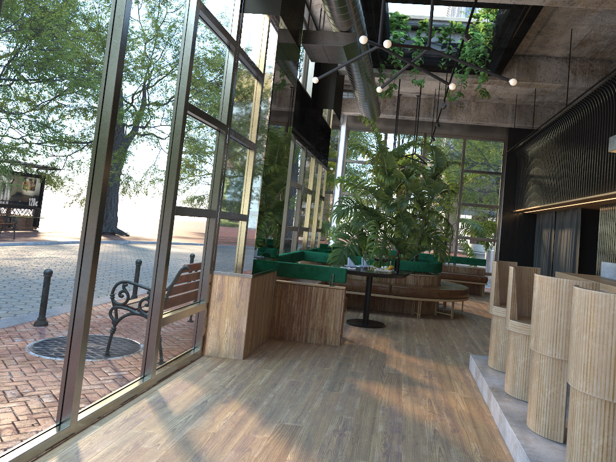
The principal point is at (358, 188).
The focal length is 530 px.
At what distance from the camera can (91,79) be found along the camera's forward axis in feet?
9.76

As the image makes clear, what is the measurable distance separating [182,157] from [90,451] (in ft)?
7.16

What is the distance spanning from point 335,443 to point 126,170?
215 centimetres

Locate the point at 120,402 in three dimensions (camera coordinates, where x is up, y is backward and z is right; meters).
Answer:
(-1.41, -3.51, -1.56)

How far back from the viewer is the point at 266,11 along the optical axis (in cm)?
517

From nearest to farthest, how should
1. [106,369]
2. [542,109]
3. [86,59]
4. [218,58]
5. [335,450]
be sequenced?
[86,59], [335,450], [106,369], [218,58], [542,109]

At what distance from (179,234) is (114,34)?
1761 millimetres

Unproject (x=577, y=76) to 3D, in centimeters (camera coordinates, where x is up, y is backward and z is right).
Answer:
(185, -885, 361)

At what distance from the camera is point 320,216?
8995 mm

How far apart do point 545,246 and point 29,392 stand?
10337mm

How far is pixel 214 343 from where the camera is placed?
495 cm

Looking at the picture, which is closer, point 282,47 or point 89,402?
point 89,402

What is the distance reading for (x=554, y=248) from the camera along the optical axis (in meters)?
10.8

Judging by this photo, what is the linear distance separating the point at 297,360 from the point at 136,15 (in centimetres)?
333

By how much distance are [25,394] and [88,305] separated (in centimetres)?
53

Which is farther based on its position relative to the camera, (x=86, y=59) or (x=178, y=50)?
(x=178, y=50)

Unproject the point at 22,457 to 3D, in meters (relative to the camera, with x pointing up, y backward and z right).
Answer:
(-1.31, -2.60, -1.63)

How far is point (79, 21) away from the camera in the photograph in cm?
283

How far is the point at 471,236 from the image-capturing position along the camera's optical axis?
1294 centimetres

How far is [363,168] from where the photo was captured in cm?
1330

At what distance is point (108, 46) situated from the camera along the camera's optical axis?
10.2 ft

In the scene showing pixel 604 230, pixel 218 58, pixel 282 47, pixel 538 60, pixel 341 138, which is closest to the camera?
pixel 218 58

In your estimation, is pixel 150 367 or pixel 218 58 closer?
pixel 150 367
